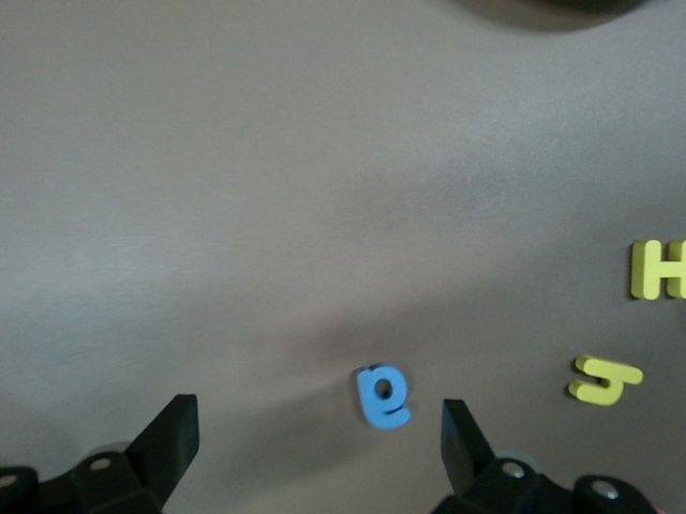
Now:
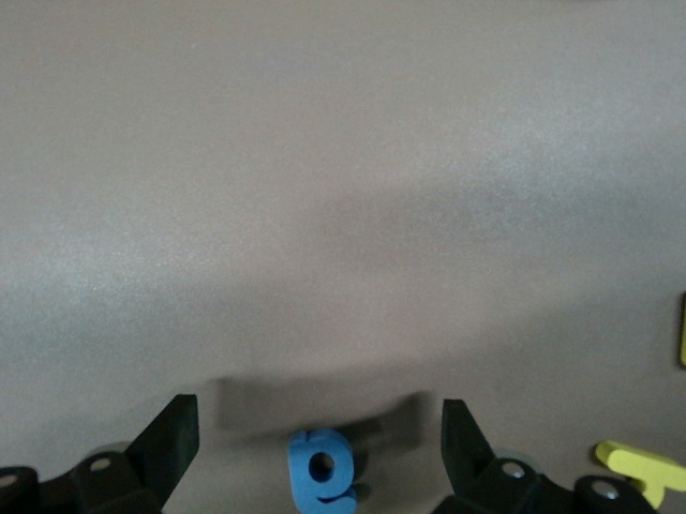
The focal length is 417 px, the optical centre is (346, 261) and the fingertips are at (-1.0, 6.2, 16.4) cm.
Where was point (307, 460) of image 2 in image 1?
[372, 385]
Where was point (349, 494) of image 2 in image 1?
[405, 406]
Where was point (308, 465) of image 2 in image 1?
[373, 388]
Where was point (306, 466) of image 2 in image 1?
[372, 389]
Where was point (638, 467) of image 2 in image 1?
[604, 370]
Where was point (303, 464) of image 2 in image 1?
[370, 388]
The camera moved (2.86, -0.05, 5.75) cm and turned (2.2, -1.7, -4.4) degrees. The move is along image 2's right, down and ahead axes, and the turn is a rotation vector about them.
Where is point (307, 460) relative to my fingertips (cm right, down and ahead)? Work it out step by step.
Same point in image 1: (372, 385)
Lens distortion: small
Corrected for the turn = (372, 385) rotated by (-2.2, 1.7, 4.4) degrees = (374, 405)
Shift in x = 374 - 307 = 67 px
Pixels from centre = 374 - 346 = 28 px
Depth = (focal length · move right - pixels from centre · move ahead) / shift = (417 · 2.86 - 28 · 5.75) / 67 = (1192.62 - 161) / 67 = 1031.62 / 67 = 15.4 cm
Right of the camera = (x - centre x) · depth / focal length = (307 - 346) · 15.4 / 417 = -1.4 cm
Down from the camera = (y - centre y) · depth / focal length = (460 - 261) · 15.4 / 417 = 7.3 cm
Offset = (right, down, depth) - fingertips = (-1.4, 7.3, 15.4) - (-1.0, 6.2, 16.4) = (-0.4, 1.1, -1.0) cm
If I closed now, would that point be between the fingertips? maybe
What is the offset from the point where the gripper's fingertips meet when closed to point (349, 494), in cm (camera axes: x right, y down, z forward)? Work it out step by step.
Same point in image 1: (405, 406)
Lens distortion: small
Corrected for the turn = (405, 406) rotated by (-2.2, 1.7, 4.4) degrees = (406, 430)
Shift in y = 430 - 494 = -64 px
Pixels from centre = 430 - 261 = 169 px
Depth = (focal length · move down - pixels from centre · move ahead) / shift = (417 · (-0.05) - 169 · 5.75) / (-64) = (-20.85 - 971.75) / (-64) = -992.6 / (-64) = 15.5 cm
Right of the camera = (x - centre x) · depth / focal length = (349 - 346) · 15.5 / 417 = 0.1 cm
Down from the camera = (y - centre y) · depth / focal length = (494 - 261) · 15.5 / 417 = 8.7 cm
Offset = (right, down, depth) - fingertips = (0.1, 8.7, 15.5) - (-1.0, 6.2, 16.4) = (1.1, 2.5, -0.9) cm
If I closed now, would that point be between the fingertips? no
